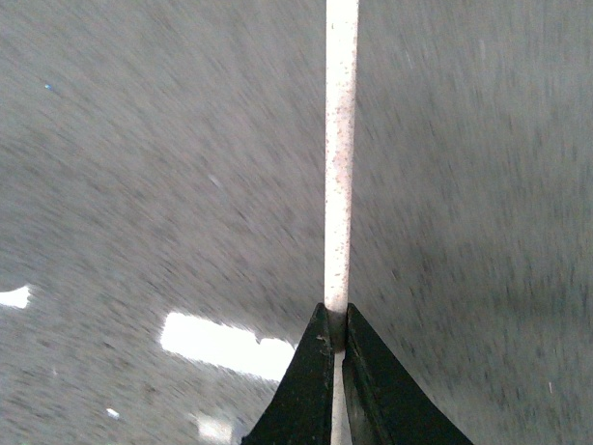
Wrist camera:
### I'd like the distance from the camera to point (x=259, y=276).
Estimated at 19 cm.

### Is there a stick in this image? (yes/no)
Yes

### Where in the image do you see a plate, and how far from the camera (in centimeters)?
I can't tell, because I don't see any plate.

